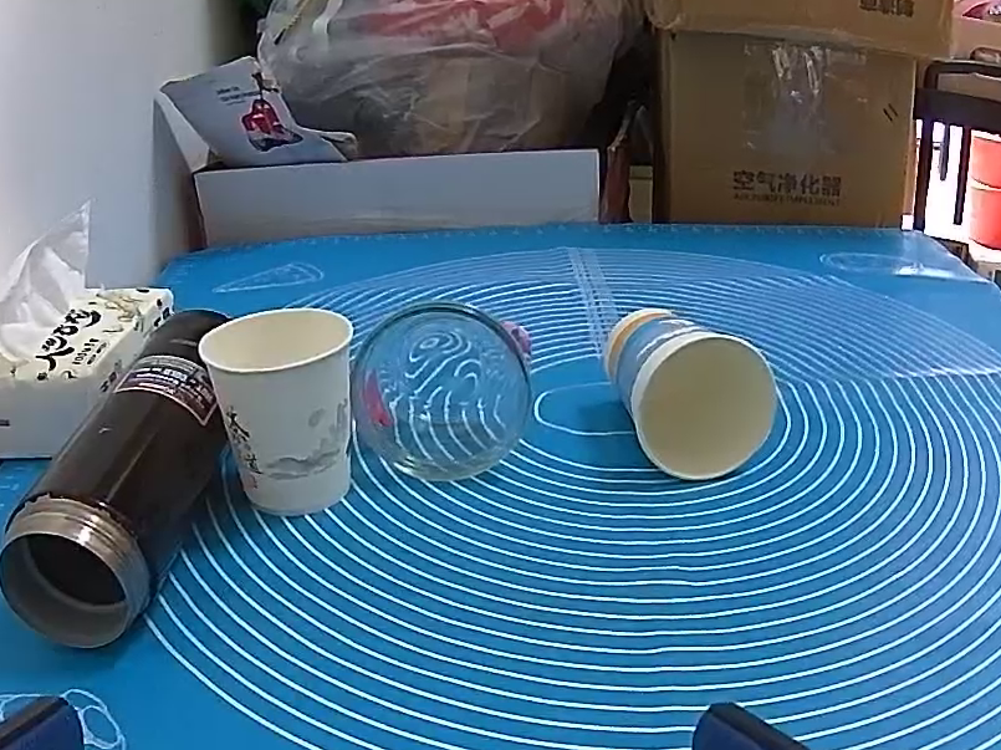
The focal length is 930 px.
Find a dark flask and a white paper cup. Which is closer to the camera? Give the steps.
Dark flask: at (115, 498), depth ≈ 32.8 cm
White paper cup: at (284, 409), depth ≈ 37.5 cm
Compare the depths: 32.8 < 37.5
Closer to the camera: dark flask
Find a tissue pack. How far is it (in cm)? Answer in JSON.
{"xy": [59, 365], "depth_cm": 44.7}
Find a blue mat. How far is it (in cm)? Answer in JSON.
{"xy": [517, 622], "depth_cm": 33.4}
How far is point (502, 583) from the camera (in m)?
0.354
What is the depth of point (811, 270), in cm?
62.7
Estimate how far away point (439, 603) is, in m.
0.347
